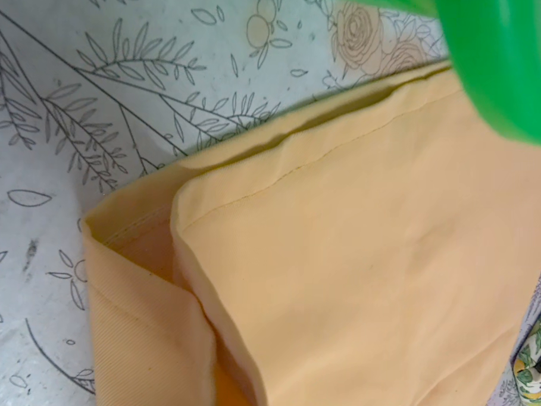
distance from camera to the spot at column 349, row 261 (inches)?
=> 8.1 in.
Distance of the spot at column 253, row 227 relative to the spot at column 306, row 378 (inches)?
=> Straight line: 3.6 in.
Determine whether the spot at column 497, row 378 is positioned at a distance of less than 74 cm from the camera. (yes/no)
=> yes
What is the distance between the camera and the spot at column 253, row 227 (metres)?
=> Somewhere near 0.163 m.
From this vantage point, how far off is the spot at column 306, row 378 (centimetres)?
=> The depth is 20.6 cm.
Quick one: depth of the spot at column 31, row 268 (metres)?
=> 0.114 m from the camera.
